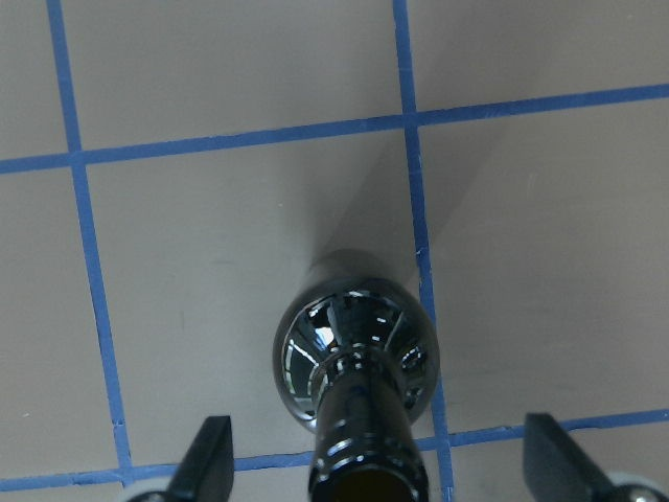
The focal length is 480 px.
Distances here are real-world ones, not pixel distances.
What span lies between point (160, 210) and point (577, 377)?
0.332 metres

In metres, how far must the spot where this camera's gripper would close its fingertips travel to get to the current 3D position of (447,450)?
0.239

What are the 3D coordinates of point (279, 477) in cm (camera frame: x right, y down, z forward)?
(-4.6, 17.4, 37.0)

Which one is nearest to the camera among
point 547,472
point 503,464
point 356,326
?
point 547,472

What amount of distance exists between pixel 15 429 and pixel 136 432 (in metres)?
0.093

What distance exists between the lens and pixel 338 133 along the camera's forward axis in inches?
13.54

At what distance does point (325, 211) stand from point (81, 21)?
0.216m

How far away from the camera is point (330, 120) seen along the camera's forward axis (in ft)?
1.126

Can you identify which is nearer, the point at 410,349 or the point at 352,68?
the point at 410,349

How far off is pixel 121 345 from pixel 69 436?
0.083 m

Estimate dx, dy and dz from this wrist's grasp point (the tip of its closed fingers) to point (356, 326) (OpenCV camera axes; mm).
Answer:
(-5, -28, 33)

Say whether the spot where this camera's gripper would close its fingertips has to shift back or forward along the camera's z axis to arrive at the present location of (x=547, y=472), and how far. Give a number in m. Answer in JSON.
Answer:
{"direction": "back", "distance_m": 0.031}

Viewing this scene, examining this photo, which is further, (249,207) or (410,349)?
(249,207)

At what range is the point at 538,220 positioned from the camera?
1.152ft

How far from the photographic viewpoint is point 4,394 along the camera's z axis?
1.189 ft

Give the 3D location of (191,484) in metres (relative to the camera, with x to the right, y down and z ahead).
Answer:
(-0.034, 0.054, 0.111)

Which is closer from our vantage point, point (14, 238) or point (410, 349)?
point (410, 349)

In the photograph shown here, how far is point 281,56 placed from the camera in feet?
1.111

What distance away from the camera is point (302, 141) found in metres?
0.344

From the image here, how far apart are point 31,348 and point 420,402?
0.306 metres

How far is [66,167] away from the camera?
1.133ft

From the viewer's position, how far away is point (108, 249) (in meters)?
0.352

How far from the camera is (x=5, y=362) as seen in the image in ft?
1.181

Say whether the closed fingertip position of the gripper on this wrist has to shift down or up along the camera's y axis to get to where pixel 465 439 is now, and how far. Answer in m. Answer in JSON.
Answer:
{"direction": "down", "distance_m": 0.085}

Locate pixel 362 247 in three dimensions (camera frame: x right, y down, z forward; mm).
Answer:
(17, -2, 352)

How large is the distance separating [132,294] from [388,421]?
28.2cm

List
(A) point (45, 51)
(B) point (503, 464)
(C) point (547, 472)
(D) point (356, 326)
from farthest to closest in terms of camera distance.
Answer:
1. (B) point (503, 464)
2. (A) point (45, 51)
3. (D) point (356, 326)
4. (C) point (547, 472)
